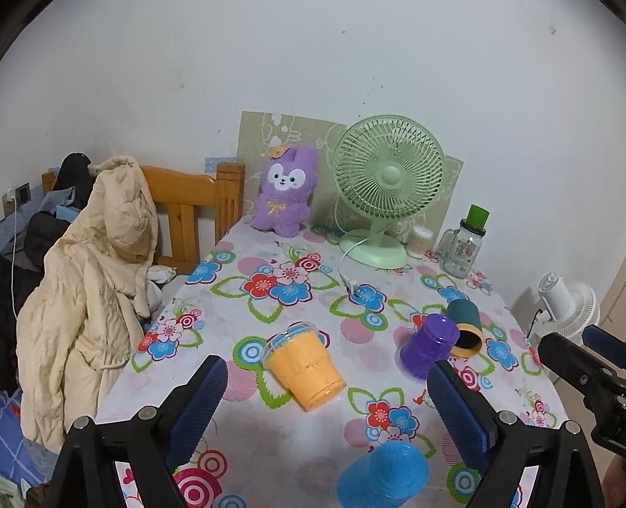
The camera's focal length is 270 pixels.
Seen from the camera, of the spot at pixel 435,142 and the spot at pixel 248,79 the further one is the spot at pixel 248,79.
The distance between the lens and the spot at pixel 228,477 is 0.174 metres.
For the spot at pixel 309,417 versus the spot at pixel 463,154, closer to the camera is the spot at pixel 309,417.
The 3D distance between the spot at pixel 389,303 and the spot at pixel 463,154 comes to 0.476 metres.
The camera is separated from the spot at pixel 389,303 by 0.465 metres.
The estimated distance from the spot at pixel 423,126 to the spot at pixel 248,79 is 0.464 metres.
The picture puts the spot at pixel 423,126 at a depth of 0.587 metres.
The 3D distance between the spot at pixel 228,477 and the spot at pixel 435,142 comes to 0.572 metres.
